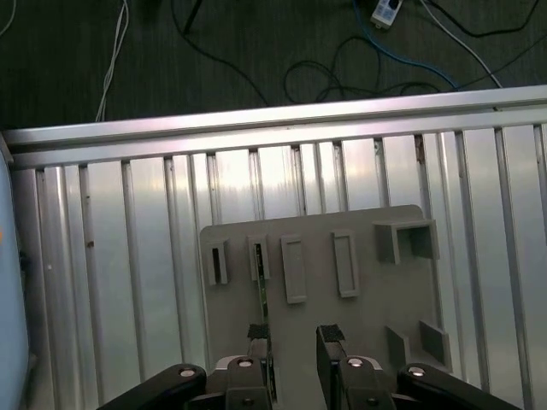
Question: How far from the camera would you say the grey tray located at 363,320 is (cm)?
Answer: 30.9 cm.

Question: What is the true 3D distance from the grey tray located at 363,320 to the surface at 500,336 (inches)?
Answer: It's about 5.4 in.

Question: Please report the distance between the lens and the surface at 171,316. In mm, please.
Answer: Estimated at 312 mm.

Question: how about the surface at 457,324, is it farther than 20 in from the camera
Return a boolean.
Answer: false

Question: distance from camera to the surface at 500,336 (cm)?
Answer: Depth: 32.0 cm.

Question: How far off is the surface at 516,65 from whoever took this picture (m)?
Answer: That's 1.202 m.

